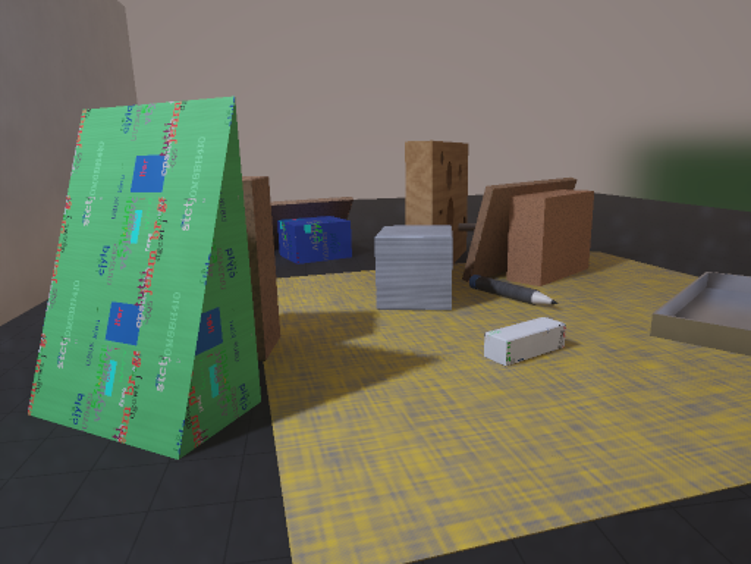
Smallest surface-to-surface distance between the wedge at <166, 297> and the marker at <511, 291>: 245 millimeters
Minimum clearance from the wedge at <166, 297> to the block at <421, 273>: 169 millimeters
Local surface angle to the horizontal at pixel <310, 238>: 90 deg
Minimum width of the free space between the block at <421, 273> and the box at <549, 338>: 86 millimeters
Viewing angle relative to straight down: 76 deg
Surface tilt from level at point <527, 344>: 89 deg
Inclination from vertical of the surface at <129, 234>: 21 deg
